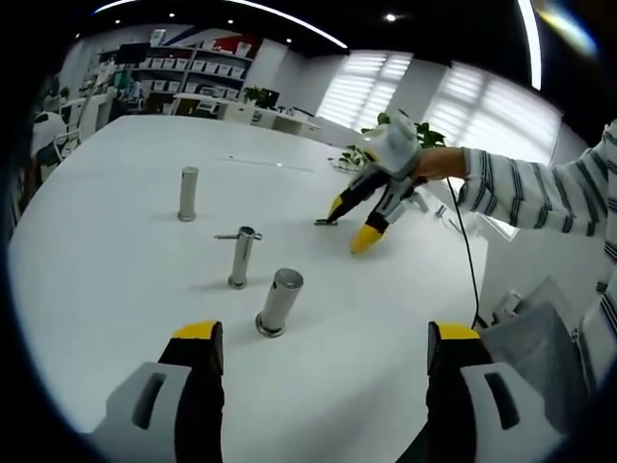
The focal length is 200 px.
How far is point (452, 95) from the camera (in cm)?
173.8
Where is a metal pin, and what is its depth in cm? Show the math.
Location: (287, 284)
Edges: (267, 297), (290, 307)
Size in the image = √((290 − 267)² + (307 − 297)²) = 25 px
True size ≈ 1.7 cm
Distance = focal length × true size / size in the image = 200 × 1.7 / 25 = 13.6 cm
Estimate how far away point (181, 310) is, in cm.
13.1
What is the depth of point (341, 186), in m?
0.575
